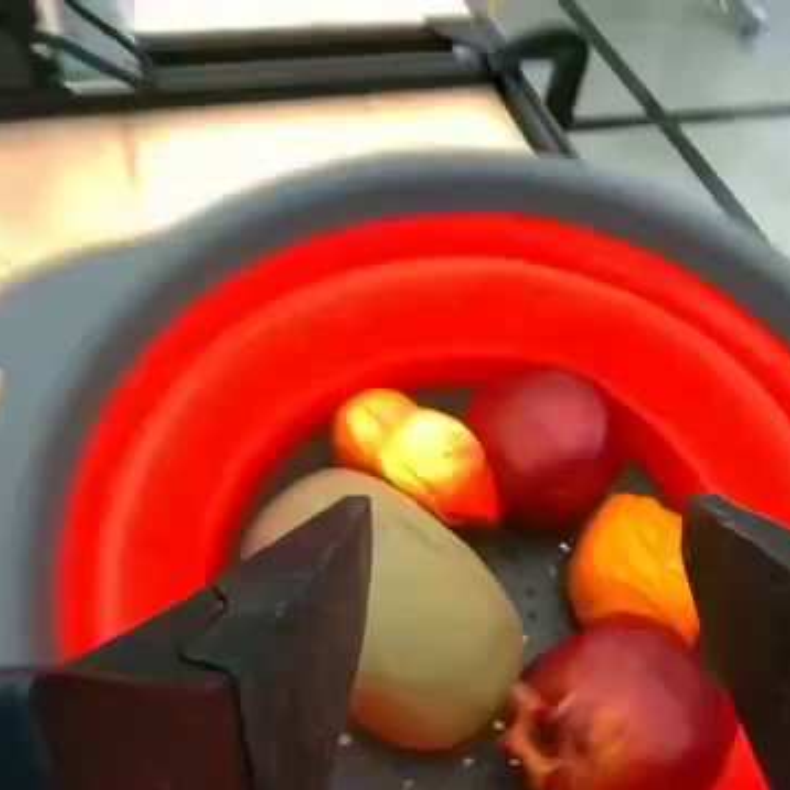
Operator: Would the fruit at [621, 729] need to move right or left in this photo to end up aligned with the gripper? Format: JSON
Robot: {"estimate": "left"}
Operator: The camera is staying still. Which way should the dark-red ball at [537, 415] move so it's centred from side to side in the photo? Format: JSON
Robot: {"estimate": "left"}
